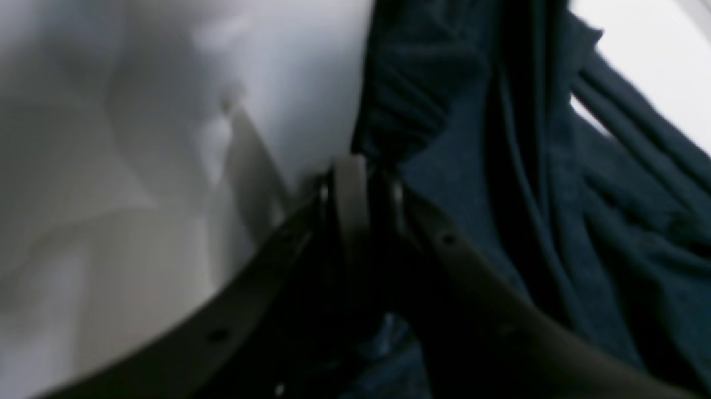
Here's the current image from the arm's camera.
How far off is the surface at (199, 272) from whoever took this picture? In inches, please. Roughly is fine. Leave out the unit.
=> 6
Does the surface at (51, 164) appear deeper in the image than the surface at (302, 50)? Return a boolean.
=> False
the surface at (86, 222) further than 11 inches from cam
Return a boolean.
=> False
